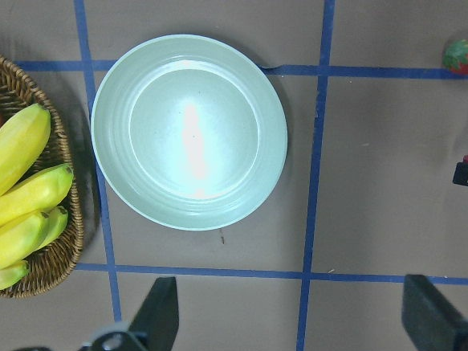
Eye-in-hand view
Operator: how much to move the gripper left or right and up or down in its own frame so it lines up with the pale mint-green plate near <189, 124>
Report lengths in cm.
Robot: 9.3 to the left, 5.8 up
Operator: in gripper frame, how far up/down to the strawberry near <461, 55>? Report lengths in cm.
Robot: 12.1 up
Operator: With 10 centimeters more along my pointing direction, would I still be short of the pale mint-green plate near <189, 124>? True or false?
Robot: true
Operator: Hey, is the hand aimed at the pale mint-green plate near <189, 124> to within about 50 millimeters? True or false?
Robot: false
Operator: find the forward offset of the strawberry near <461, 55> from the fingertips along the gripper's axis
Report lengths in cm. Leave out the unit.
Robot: 21.1
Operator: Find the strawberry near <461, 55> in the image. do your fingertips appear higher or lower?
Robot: lower
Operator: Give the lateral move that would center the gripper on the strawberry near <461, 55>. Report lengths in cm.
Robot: 16.3 to the right
